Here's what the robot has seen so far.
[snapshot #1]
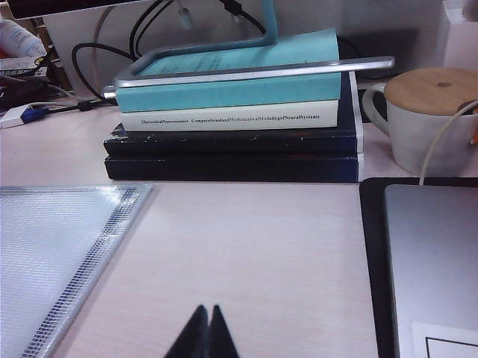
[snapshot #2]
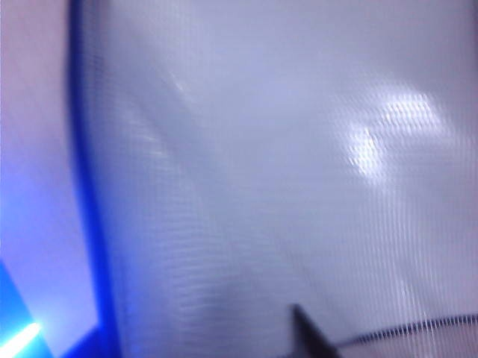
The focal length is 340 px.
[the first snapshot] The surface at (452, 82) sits thirteen inches from the camera.
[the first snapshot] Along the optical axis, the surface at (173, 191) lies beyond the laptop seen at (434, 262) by six inches.
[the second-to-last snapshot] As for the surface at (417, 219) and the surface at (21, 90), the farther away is the surface at (21, 90).
